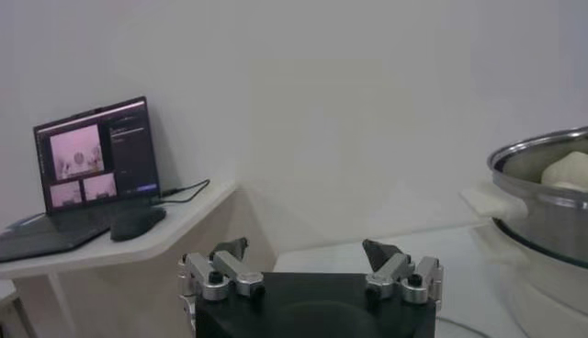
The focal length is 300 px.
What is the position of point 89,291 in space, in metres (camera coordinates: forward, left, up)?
(0.925, 0.637, -0.375)

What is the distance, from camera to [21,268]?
484 mm

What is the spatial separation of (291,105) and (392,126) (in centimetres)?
23.0

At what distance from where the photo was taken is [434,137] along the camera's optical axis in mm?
647

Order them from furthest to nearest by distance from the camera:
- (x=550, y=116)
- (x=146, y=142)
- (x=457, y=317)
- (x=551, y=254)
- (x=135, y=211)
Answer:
1. (x=146, y=142)
2. (x=550, y=116)
3. (x=135, y=211)
4. (x=457, y=317)
5. (x=551, y=254)

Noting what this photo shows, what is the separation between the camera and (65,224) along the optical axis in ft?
2.15

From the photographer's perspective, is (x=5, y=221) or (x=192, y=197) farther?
(x=5, y=221)

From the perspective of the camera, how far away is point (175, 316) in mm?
882

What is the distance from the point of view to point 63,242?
0.53 metres

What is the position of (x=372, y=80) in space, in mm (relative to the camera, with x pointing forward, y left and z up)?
(649, -166, 193)

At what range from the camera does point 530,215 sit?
1.022ft

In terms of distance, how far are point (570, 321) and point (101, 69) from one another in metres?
1.00

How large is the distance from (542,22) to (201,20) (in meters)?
0.70

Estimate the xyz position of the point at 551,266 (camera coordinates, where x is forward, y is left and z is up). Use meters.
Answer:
(0.301, -0.258, -0.097)

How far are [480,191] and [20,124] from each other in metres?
1.13

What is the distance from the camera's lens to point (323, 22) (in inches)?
25.34

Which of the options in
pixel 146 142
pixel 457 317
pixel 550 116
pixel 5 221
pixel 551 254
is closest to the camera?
pixel 551 254

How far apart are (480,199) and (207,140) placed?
1.978 ft

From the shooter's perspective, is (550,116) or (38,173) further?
(38,173)

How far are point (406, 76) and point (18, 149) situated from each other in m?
1.07

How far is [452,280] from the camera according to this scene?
1.678 ft

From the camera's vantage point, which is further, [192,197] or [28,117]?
[28,117]

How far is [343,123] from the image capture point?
680 mm
